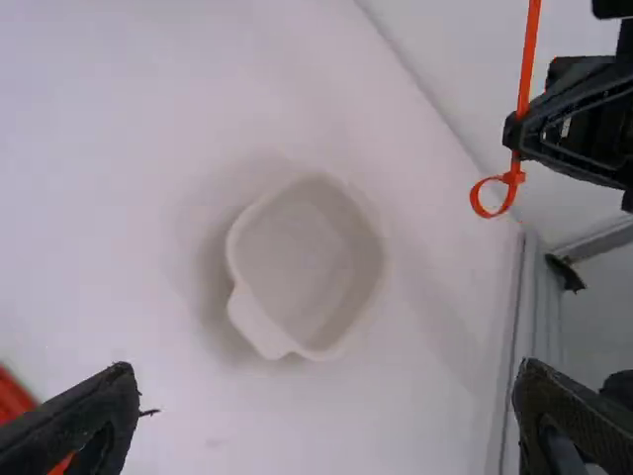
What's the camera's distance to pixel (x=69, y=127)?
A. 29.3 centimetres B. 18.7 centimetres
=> A.
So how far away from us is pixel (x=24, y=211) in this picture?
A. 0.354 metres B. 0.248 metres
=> B.
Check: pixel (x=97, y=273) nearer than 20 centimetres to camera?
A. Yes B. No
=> B.
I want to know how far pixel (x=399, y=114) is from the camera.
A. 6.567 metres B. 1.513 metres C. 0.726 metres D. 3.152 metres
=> C.
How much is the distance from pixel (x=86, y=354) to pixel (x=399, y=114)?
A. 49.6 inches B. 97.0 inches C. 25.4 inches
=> C.
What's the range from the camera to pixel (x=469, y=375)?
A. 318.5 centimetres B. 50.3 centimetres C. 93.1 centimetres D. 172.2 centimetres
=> B.
